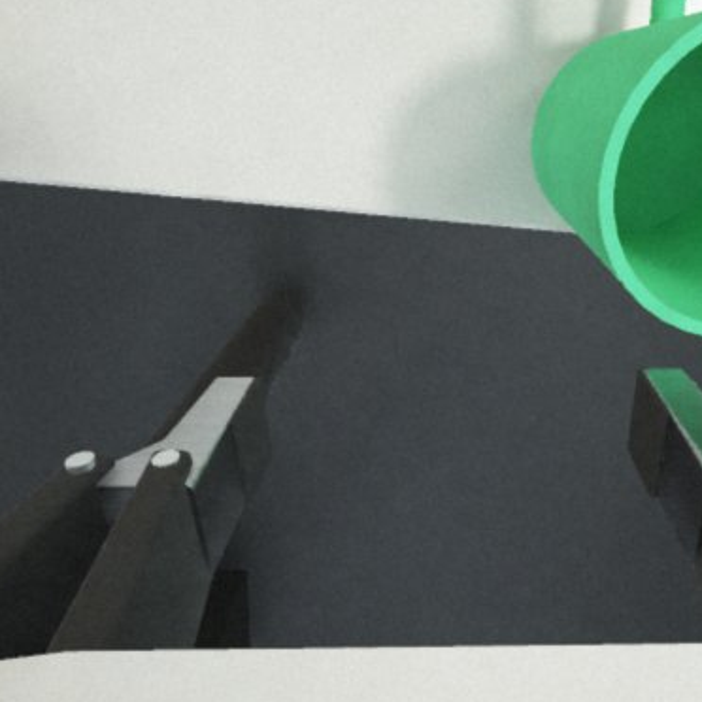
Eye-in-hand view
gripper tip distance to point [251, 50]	14.8 cm
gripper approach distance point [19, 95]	10.7 cm
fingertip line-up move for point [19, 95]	Left by 14.9 cm, then up by 6.3 cm
